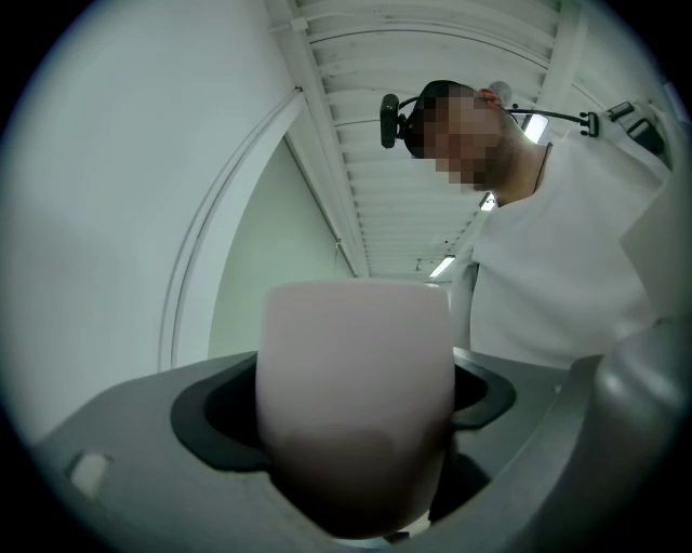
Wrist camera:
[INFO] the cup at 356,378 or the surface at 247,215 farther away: the surface at 247,215
